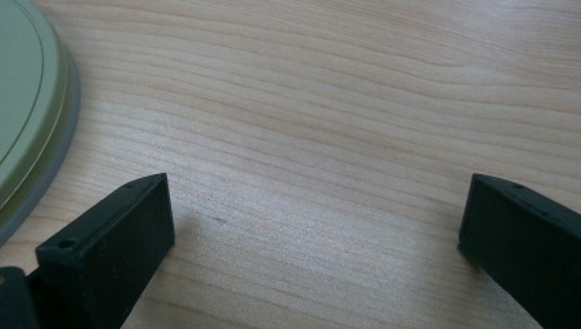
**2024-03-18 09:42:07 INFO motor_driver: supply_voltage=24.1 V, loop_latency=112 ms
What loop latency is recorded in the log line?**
The recorded loop latency is 112 ms.

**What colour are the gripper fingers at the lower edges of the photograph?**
The gripper fingers are black.

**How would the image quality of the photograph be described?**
Somewhat soft and grainy.

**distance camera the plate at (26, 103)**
Somewhere near 106 mm.

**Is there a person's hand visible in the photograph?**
No, there is not.

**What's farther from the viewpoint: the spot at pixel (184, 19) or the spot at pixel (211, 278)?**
The farther one is the spot at pixel (184, 19).

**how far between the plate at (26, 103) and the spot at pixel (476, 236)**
They're about 151 mm apart.

